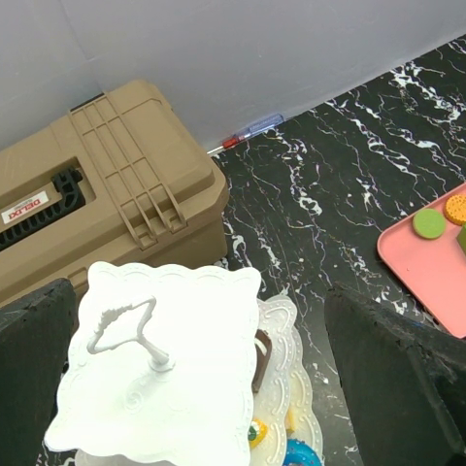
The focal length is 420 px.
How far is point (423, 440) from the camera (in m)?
0.082
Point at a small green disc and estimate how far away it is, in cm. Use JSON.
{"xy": [428, 218], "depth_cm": 59.5}
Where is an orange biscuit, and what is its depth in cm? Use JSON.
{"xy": [462, 208], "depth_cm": 59.6}
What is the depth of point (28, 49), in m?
0.529
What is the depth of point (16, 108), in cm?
57.7
